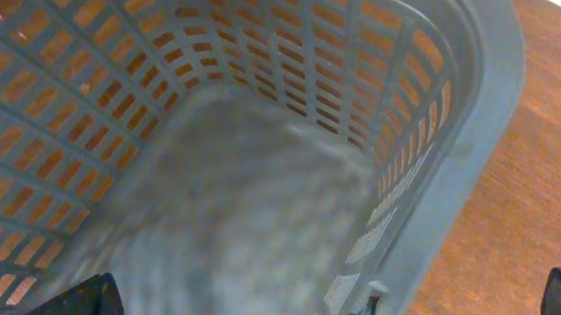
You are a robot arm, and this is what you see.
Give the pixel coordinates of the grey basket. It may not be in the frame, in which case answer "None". (x=479, y=50)
